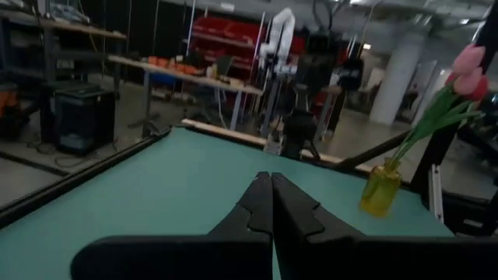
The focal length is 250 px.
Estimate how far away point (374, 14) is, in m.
4.684
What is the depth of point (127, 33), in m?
4.345
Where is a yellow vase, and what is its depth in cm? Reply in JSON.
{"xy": [384, 179], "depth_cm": 54.1}
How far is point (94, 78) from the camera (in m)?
4.058
